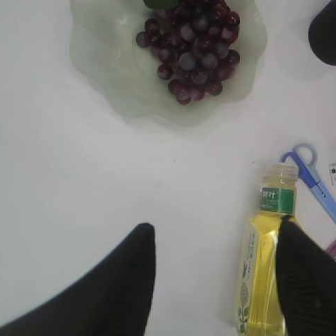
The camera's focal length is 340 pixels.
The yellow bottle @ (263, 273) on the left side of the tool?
No.
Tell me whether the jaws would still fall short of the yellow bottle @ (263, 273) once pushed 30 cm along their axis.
No.
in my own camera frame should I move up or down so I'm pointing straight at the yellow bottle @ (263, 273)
Down.
